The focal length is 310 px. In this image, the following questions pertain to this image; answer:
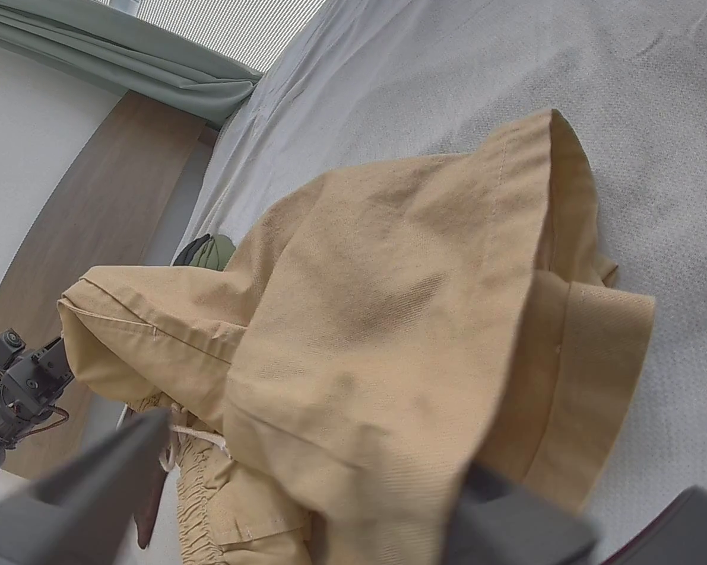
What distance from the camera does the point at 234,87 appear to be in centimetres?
98.8

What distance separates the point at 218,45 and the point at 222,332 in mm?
1283

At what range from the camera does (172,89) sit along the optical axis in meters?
0.915

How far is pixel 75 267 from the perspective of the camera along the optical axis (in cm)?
68.8

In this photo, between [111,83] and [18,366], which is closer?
[18,366]

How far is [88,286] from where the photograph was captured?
190 millimetres

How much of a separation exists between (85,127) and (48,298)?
730 mm

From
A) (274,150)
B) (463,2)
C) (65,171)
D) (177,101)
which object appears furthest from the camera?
(177,101)

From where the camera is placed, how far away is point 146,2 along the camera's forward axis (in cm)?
68.8

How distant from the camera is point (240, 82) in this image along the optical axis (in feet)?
3.251

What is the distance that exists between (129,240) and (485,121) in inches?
41.26

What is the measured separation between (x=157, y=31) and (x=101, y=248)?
0.841 metres

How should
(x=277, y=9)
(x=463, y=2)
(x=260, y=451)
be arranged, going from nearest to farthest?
(x=260, y=451), (x=463, y=2), (x=277, y=9)

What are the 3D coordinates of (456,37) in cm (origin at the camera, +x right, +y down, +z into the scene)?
(10.3, -20.4, 22.1)

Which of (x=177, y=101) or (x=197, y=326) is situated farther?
(x=177, y=101)

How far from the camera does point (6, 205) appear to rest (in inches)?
22.00

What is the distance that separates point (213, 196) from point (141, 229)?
16.03 inches

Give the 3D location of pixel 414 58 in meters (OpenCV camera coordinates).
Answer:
(0.071, -0.213, 0.261)

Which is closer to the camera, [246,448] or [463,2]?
[246,448]

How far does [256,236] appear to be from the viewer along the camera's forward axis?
24.5cm

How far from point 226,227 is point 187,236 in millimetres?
368

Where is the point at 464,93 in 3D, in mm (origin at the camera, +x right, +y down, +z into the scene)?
(86, -130, 199)

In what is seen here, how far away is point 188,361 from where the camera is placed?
0.632 feet
